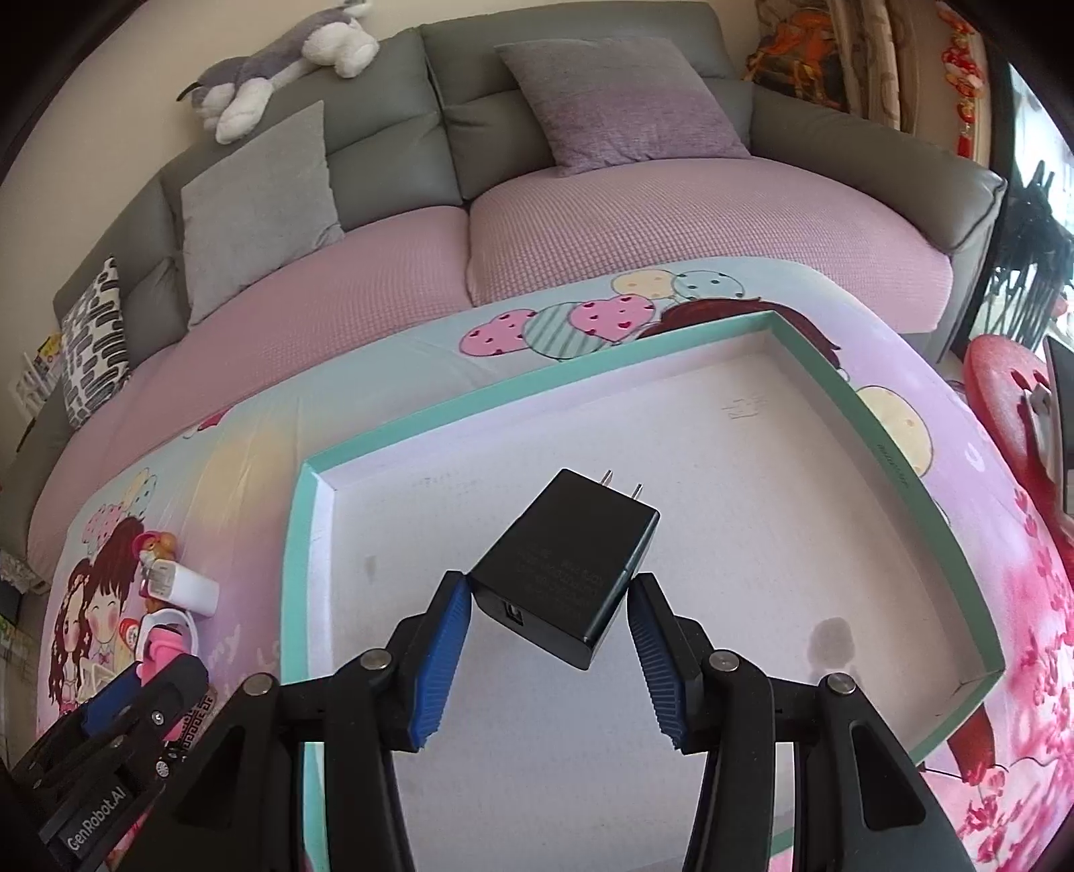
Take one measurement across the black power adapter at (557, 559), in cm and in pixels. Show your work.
True span ≈ 3.9 cm
Edges: (505, 533), (625, 592)
Apparent span = sqrt((625 - 505)^2 + (592 - 533)^2) = 134 px
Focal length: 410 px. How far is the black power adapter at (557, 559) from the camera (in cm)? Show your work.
Depth = focal length * true span / apparent span = 410 * 3.9 / 134 = 11.9 cm
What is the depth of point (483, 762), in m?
0.134
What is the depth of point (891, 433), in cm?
17.1
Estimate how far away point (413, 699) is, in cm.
6.8
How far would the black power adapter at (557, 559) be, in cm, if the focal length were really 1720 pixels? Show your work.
Depth = focal length * true span / apparent span = 1720 * 3.9 / 134 = 50.1 cm
